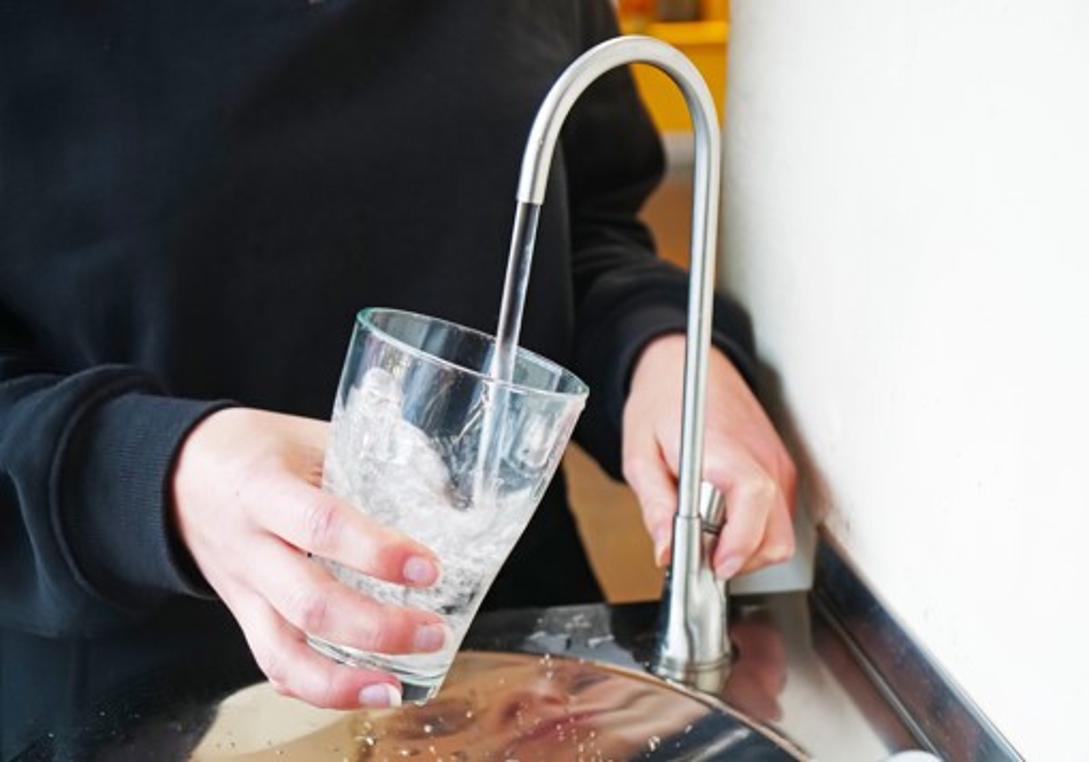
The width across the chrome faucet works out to 3.2 inches.
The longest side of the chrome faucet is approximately 10.0 inches.
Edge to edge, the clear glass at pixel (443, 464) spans 3.0 inches.
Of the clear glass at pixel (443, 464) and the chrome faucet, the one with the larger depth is the chrome faucet.
